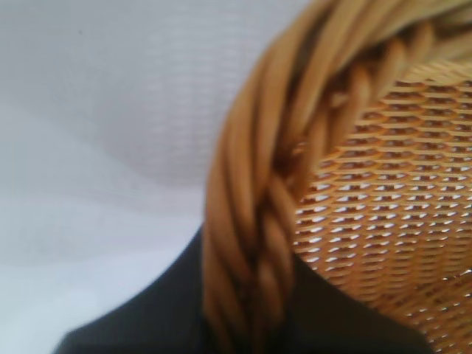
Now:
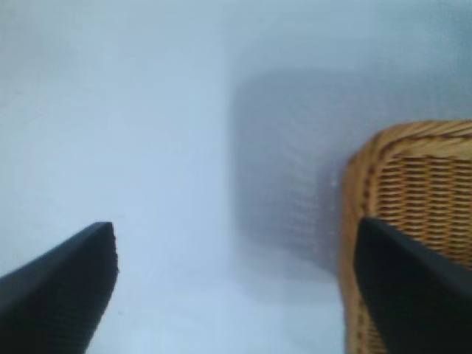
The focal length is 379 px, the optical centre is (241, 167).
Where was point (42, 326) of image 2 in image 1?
on the gripper
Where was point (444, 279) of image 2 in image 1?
on the gripper
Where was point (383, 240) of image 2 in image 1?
on the gripper
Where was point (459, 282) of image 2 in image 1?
on the gripper
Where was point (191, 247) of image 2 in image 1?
out of view
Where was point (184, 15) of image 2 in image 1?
out of view
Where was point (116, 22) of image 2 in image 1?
out of view
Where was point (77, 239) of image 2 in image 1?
on the gripper
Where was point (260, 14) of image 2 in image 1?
out of view
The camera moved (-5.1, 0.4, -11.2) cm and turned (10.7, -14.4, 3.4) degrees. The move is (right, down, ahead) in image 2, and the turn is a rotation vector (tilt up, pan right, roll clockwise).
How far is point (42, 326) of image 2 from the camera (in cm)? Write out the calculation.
In image 1: it moves with the camera, so can't triangulate
Estimated depth ≈ 8.0 cm
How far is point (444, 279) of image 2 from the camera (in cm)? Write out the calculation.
In image 1: it moves with the camera, so can't triangulate
Estimated depth ≈ 8.1 cm
